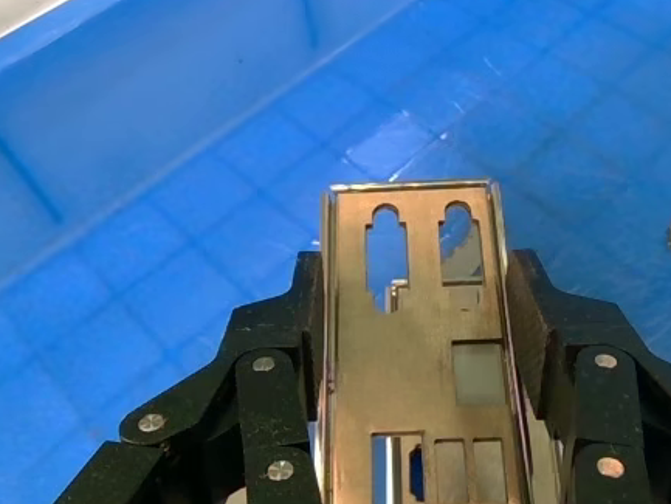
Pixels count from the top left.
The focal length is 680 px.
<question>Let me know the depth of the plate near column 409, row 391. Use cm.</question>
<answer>~15.1 cm</answer>
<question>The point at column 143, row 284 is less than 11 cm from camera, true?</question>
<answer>nope</answer>
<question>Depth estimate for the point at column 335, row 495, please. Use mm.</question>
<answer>~142 mm</answer>
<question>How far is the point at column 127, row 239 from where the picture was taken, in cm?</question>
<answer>~26.2 cm</answer>
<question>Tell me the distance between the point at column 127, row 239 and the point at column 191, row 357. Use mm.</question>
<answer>~61 mm</answer>
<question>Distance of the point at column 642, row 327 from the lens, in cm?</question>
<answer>~20.9 cm</answer>
